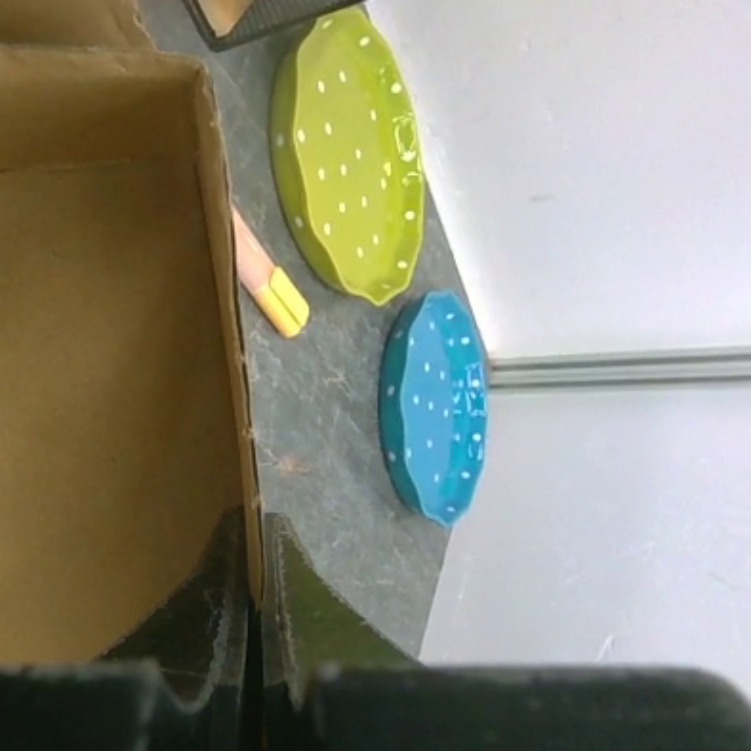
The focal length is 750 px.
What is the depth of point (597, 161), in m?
0.618
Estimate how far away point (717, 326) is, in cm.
70.1
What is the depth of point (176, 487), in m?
0.154
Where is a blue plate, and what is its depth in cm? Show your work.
Location: (433, 368)
Opposite edges: (433, 292), (433, 519)
Size in the image = 519 - 292 = 227 px
Physical size: about 18.6 cm
Distance = focal length * physical size / size in the image = 750 * 18.6 / 227 = 61.5 cm
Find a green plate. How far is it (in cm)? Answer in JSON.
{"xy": [344, 136], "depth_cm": 50.1}
